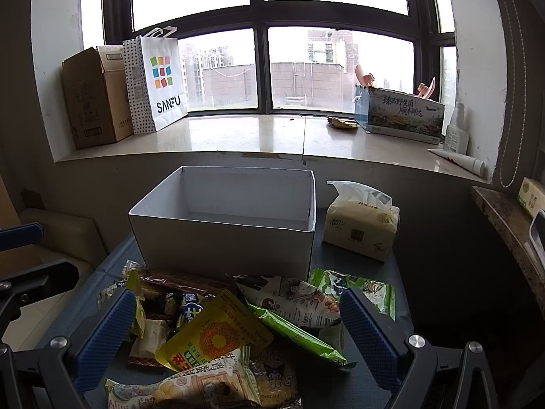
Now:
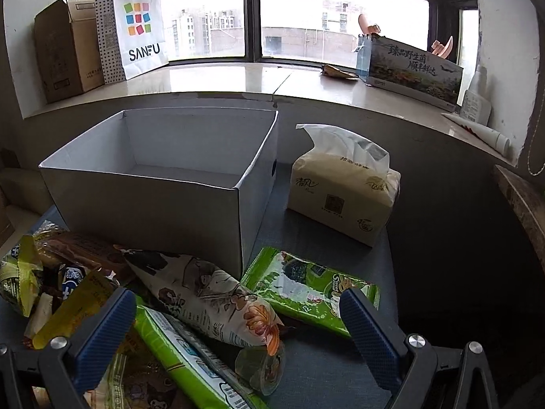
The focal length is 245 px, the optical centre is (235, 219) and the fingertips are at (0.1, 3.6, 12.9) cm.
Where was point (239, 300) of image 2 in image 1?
[319, 296]
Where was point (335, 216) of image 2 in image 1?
[357, 243]
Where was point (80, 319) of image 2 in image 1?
[208, 328]
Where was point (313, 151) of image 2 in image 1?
[338, 199]
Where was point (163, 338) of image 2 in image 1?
[283, 324]
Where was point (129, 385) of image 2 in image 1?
[251, 367]
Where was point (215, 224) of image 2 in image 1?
[293, 254]
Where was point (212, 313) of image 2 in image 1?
[302, 308]
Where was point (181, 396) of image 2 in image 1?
[288, 367]
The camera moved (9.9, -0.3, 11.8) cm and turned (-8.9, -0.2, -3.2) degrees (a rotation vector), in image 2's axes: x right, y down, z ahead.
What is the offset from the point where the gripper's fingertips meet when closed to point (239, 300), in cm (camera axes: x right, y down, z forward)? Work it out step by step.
Same point in image 1: (319, 296)
Lens distortion: too large to triangulate
Depth by eye: about 17.6 cm
Right of the camera: about 0.3 cm
Down from the camera: about 6.0 cm
From the fingertips = (right, down, depth) - fingertips = (0.3, 6.0, 17.6) - (0.1, 3.6, 12.9) = (0.2, 2.4, 4.7) cm
Between the fingers? no
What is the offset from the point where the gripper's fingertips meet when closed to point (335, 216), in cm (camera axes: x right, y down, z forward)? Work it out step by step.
Same point in image 1: (357, 243)
Lens distortion: too large to triangulate
Depth by eye: about 29.2 cm
Right of the camera: about 12.6 cm
Down from the camera: about -0.4 cm
From the fingertips = (right, down, depth) - fingertips = (12.6, -0.4, 29.2) - (0.1, 3.6, 12.9) = (12.5, -4.0, 16.3) cm
Between the fingers? no
